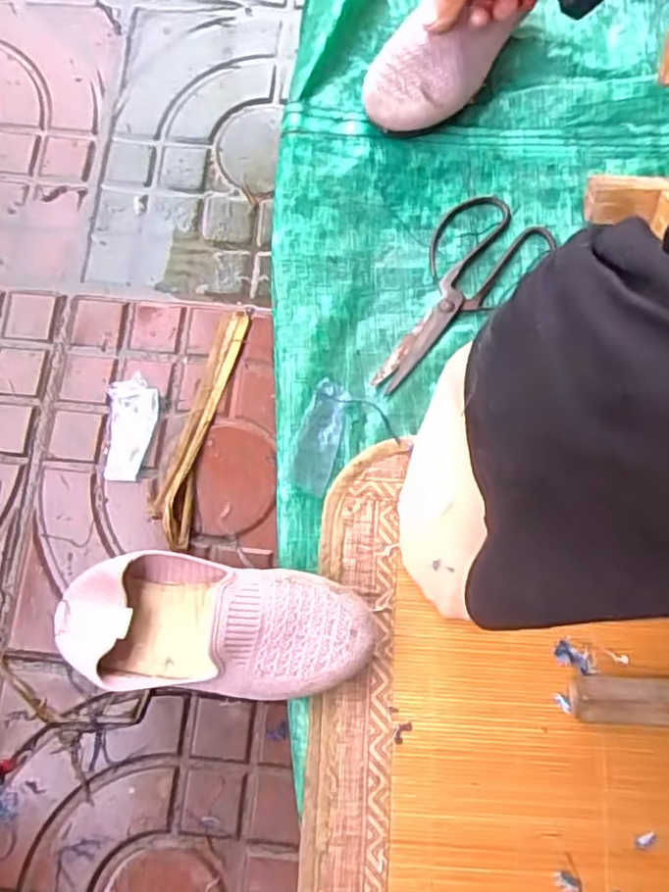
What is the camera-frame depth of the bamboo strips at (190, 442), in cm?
52.0
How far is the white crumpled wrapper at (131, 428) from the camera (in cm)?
52.7
